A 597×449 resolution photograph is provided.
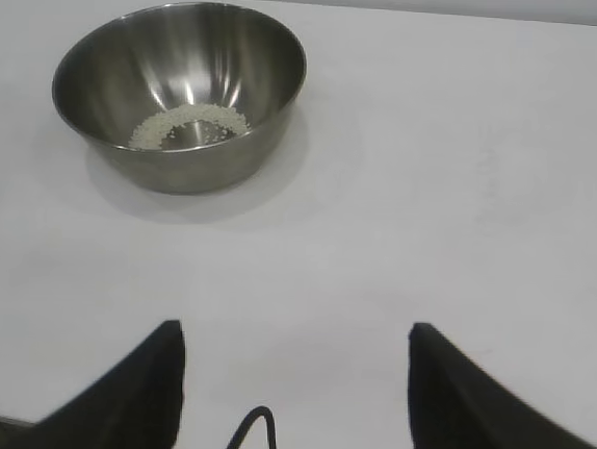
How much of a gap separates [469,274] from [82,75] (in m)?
0.37

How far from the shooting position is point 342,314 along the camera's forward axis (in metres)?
0.38

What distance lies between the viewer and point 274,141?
0.44 metres

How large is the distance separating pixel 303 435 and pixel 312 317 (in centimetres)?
8.2

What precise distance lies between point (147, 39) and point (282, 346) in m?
0.33

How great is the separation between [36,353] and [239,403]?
14.6 cm

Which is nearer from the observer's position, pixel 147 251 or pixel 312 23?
pixel 147 251

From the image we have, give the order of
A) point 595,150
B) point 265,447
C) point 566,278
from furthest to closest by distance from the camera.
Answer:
point 595,150 > point 566,278 > point 265,447

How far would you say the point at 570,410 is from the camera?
0.33 metres

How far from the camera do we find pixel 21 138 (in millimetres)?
517

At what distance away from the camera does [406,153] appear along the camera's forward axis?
0.48m

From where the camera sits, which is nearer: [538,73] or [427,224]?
[427,224]

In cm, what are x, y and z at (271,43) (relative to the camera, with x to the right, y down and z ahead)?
(-2.4, -16.6, 48.9)

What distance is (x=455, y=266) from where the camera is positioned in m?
0.40

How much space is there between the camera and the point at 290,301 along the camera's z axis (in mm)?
387

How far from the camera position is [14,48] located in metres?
0.62

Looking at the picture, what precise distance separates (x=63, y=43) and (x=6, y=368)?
1.362ft

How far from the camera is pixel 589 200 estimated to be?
44.1 centimetres

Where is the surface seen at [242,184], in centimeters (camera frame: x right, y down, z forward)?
(-4.9, -3.5, 46.7)

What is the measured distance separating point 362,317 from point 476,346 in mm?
78

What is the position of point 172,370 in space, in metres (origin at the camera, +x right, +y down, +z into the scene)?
(-0.025, 0.029, 0.108)

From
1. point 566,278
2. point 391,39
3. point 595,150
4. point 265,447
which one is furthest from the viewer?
point 391,39
